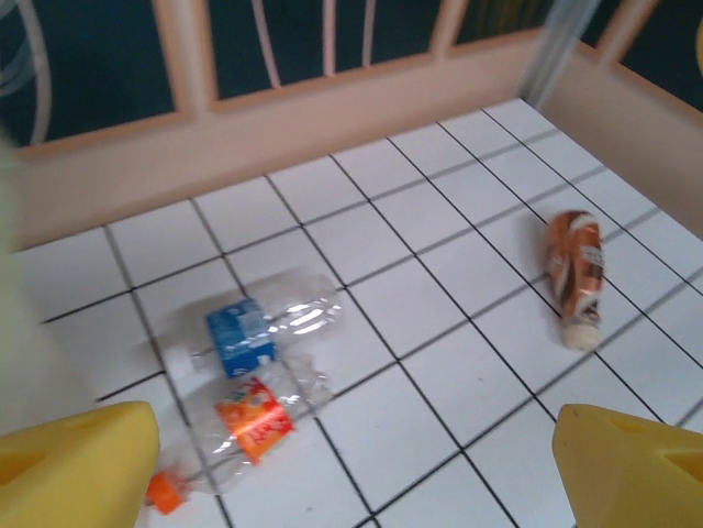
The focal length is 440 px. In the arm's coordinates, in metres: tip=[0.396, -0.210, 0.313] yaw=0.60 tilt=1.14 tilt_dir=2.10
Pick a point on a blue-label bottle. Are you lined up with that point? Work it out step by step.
Blue-label bottle: pixel (247, 332)
Spot straight below the gripper: below the picture
Offset right in the picture ≈ -0.055 m
Offset up in the picture ≈ 0.154 m
Picture right, in the arm's axes = (cos(yaw), sin(yaw)) = (cos(0.60), sin(0.60)) = (0.825, 0.565)
Picture up, in the arm's axes = (-sin(yaw), cos(yaw)) = (-0.565, 0.825)
Move = offset right × picture right + offset up × picture up = -0.055 × (0.825, 0.565) + 0.154 × (-0.565, 0.825) = (-0.132, 0.096) m
Target = tip + move = (0.396, -0.210) + (-0.132, 0.096) = (0.264, -0.114) m
Length of the move = √((-0.132)² + 0.096²) = 0.163 m
Lined up (within 0.02 m)? 0.163 ≥ 0.02, so no
